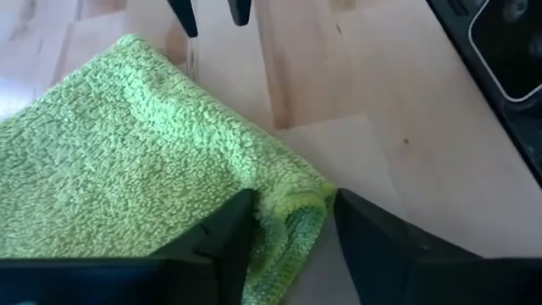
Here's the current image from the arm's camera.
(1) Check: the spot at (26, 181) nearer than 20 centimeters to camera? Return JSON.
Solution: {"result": true}
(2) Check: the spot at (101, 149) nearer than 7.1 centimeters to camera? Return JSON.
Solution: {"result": false}
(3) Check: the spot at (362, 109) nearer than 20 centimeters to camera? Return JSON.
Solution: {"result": true}
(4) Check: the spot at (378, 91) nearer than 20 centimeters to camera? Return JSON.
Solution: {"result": true}
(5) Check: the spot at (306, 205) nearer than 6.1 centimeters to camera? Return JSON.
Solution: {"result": false}
